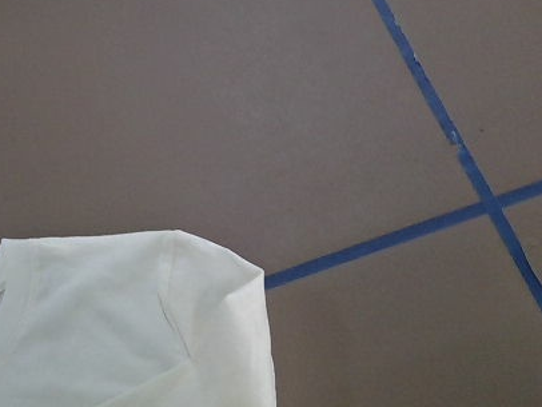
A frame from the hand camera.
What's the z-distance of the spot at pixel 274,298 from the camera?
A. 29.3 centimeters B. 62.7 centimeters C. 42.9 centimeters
C. 42.9 centimeters
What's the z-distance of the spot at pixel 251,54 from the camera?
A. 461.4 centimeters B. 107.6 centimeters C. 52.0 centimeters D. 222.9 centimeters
C. 52.0 centimeters
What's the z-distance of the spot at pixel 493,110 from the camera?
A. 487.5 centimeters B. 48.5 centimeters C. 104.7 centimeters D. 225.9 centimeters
B. 48.5 centimeters
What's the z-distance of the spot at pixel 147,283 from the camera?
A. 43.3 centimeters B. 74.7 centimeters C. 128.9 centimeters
A. 43.3 centimeters
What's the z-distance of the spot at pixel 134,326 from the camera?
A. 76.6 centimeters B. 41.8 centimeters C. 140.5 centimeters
B. 41.8 centimeters
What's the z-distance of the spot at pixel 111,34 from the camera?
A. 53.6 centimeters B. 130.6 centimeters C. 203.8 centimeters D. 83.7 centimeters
A. 53.6 centimeters
